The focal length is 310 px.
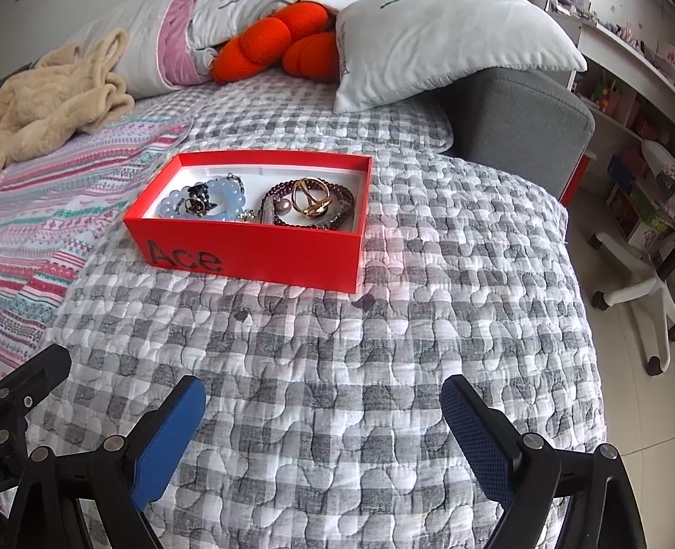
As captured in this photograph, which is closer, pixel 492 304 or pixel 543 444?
pixel 543 444

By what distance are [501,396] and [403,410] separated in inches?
2.71

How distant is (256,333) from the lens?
0.194 m

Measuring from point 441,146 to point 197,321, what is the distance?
0.394m

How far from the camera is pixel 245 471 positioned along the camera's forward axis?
0.449 feet

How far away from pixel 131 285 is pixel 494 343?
0.292 m

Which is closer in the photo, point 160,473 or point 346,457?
point 160,473

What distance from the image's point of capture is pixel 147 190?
209 mm

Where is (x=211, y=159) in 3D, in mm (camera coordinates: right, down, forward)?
(-113, -106, 246)

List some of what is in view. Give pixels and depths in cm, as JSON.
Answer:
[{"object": "quilted bed", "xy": [334, 380], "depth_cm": 17.4}, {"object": "red Ace box", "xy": [255, 252], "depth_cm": 19.7}]

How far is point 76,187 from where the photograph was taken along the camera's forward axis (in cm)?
42.7

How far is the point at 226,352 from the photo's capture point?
0.185 m

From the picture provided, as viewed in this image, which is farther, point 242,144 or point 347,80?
point 347,80

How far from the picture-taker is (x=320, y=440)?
150mm

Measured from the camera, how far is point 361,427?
0.511ft

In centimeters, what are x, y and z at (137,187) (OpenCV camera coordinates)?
(-29.7, -13.5, 37.0)

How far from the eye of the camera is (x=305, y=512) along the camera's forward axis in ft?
0.404

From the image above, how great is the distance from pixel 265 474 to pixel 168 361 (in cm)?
9.9
